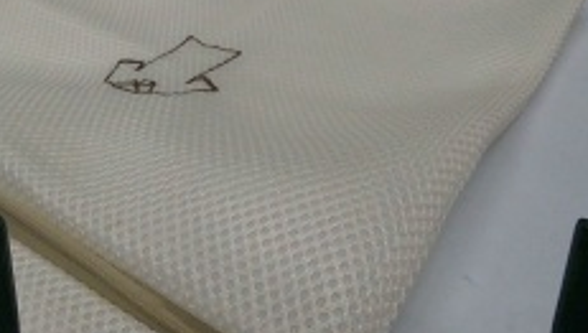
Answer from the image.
The spot at 47,44 lies at roughly 11 inches from the camera.
The spot at 268,263 lies at roughly 6 inches from the camera.
The spot at 454,169 lies at roughly 8 inches from the camera.
The spot at 21,204 lies at roughly 7 inches from the camera.
The spot at 444,128 lies at roughly 9 inches from the camera.
